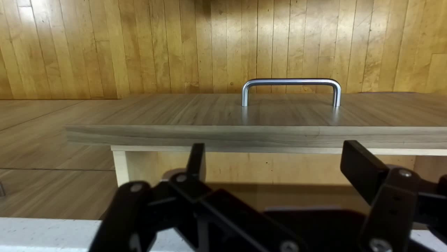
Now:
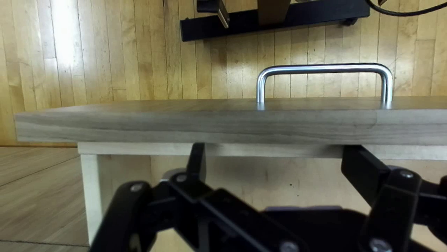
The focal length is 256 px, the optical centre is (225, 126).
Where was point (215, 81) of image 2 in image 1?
[200, 32]
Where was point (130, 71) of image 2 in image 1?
[113, 21]
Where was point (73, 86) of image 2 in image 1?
[54, 37]
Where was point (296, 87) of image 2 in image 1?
[278, 40]
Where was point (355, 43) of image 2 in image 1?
out of view
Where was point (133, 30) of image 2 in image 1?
out of view
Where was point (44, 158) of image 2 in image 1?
[33, 108]
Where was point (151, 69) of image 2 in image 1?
[134, 20]
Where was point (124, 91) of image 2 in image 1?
[108, 42]
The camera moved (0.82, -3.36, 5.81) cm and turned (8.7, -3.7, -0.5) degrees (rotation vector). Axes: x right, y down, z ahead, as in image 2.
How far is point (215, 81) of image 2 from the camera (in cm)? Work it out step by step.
Same point in image 1: (200, 32)
Lens distortion: small
With the camera's turn undone = (200, 32) rotated by (-8.7, 3.7, 0.5) degrees = (218, 74)
Shift in y = 74 - 81 = -7 px, too small to triangulate
Depth by eye ≈ 95.6 cm
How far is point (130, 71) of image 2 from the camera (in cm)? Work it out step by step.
Same point in image 1: (113, 21)
Lens distortion: small
With the camera's turn undone = (113, 21) rotated by (-8.7, 3.7, 0.5) degrees = (138, 65)
Shift in x = 138 - 130 = 8 px, too small to triangulate
Depth by eye ≈ 99.9 cm
